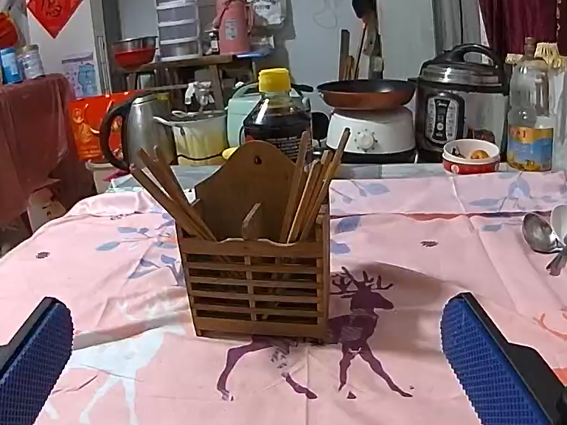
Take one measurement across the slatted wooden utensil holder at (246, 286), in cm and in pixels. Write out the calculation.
Actual span ~ 20.4 cm
Edge pixels: (254, 142), (254, 335)
Apparent span = 335 - 142 = 193 px
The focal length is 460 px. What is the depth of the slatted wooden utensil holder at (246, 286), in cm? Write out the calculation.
Depth = focal length * actual span / apparent span = 460 * 20.4 / 193 = 48.6 cm
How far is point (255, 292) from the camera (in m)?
0.45
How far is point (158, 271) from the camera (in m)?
0.61
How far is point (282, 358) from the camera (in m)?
0.42
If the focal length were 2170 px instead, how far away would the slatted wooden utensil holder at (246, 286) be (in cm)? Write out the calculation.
Depth = focal length * actual span / apparent span = 2170 * 20.4 / 193 = 229.4 cm
